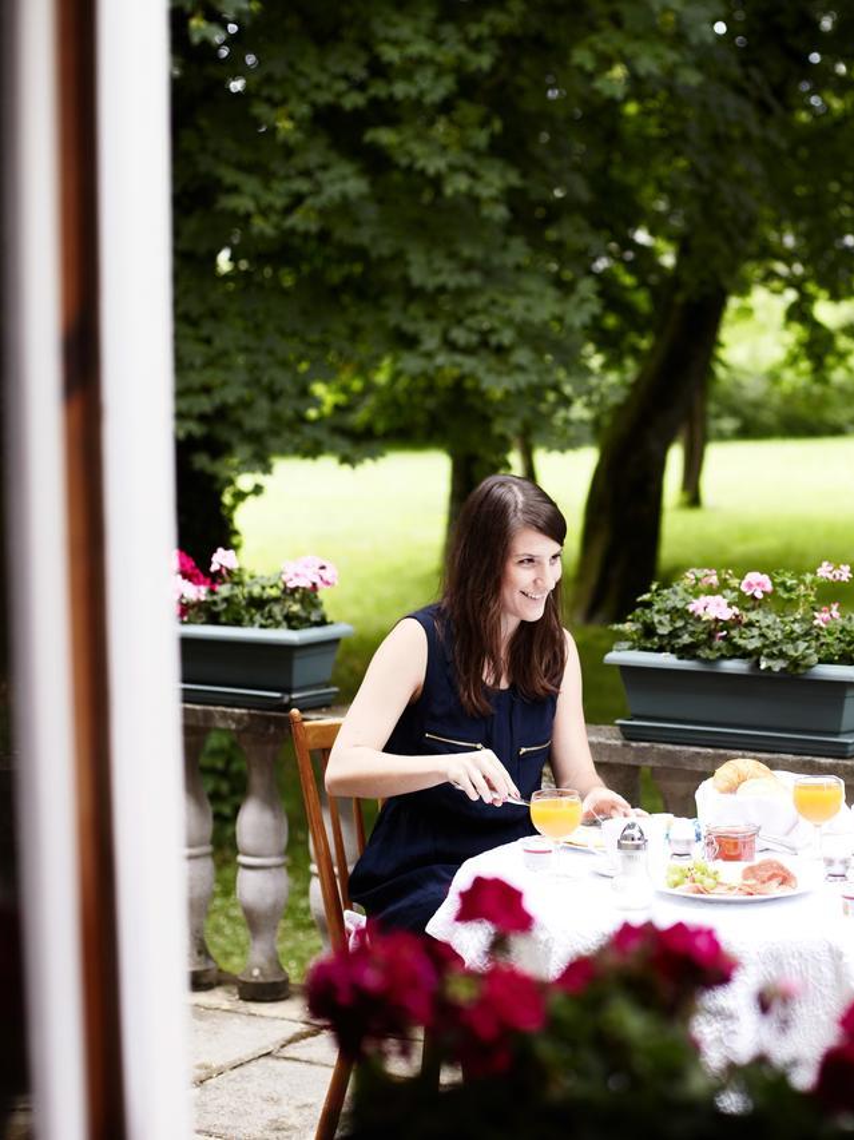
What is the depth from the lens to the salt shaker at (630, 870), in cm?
275.0
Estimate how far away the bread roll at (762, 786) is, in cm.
308.4
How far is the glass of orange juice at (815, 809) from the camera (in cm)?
296.9
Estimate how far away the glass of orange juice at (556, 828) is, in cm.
291.2
